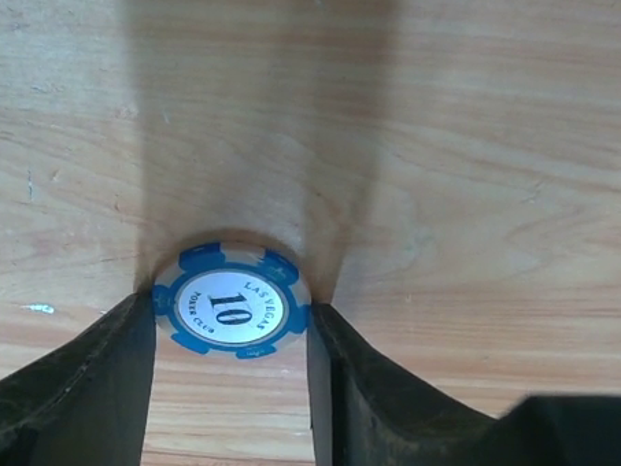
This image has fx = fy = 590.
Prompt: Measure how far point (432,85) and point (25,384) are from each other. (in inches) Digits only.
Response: 3.4

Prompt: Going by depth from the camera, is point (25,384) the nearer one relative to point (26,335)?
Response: yes

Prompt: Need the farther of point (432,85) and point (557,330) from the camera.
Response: point (557,330)

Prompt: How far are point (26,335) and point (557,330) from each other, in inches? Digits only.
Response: 5.6

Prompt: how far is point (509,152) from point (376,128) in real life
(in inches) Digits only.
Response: 1.1

